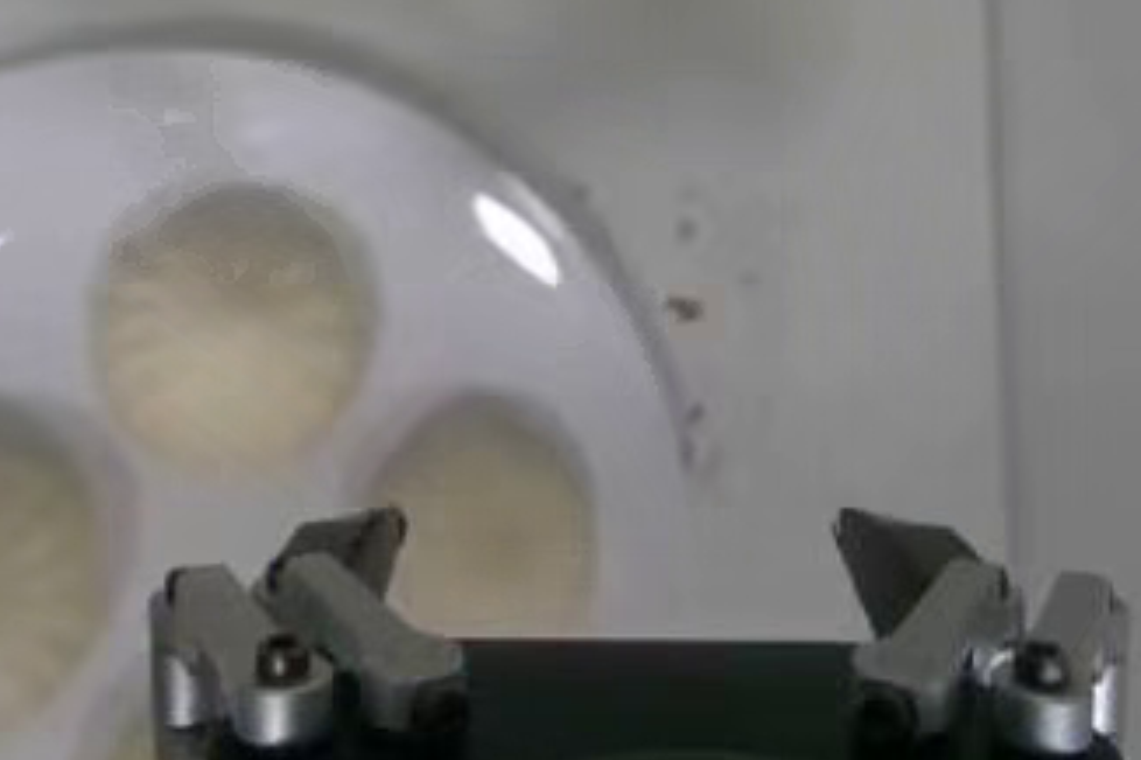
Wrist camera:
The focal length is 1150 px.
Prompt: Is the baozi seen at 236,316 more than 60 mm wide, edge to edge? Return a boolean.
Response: true

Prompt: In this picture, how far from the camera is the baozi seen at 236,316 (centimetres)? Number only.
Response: 36.4

